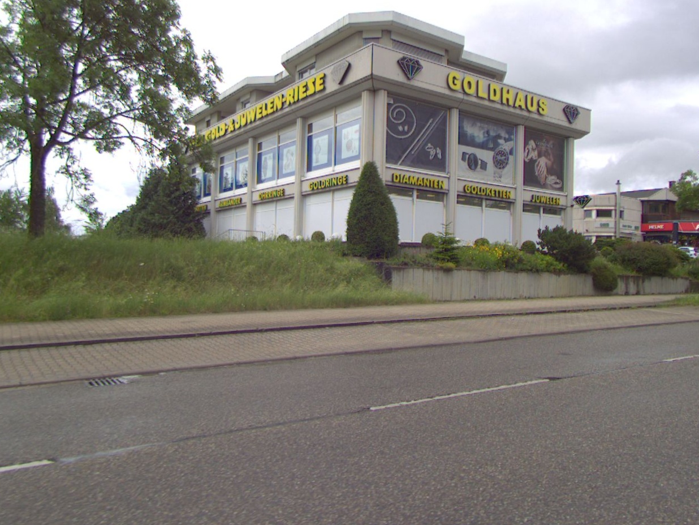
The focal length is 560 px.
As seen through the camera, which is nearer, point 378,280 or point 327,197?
point 378,280

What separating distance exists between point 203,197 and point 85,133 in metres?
26.3

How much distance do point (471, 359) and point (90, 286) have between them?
9.07 m

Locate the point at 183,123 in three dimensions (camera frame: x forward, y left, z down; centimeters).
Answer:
(1557, 475, -380)

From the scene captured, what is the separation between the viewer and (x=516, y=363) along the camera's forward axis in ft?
27.9

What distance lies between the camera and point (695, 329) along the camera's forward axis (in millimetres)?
13132

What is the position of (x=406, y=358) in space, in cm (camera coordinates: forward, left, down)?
(890, -89, 145)

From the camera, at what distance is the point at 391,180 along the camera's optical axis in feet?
88.9

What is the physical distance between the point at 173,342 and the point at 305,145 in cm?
2328

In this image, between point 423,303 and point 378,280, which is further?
point 378,280

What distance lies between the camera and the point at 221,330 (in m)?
10.9

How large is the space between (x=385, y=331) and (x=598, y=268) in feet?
61.6

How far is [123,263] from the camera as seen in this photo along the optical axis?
15.8 metres

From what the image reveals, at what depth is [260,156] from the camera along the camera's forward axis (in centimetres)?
3639

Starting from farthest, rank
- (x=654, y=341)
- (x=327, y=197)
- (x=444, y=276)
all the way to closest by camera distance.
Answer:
(x=327, y=197)
(x=444, y=276)
(x=654, y=341)

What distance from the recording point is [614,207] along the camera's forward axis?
62892mm

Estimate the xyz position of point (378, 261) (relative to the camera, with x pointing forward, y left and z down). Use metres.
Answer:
(20.46, -1.03, -0.03)

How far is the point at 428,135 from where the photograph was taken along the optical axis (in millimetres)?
28821

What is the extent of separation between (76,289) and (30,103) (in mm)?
5382

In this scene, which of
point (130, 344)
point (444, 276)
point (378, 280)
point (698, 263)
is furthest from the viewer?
point (698, 263)

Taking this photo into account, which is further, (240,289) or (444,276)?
(444,276)

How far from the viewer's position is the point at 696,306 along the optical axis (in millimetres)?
19728

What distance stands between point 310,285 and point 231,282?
9.44ft
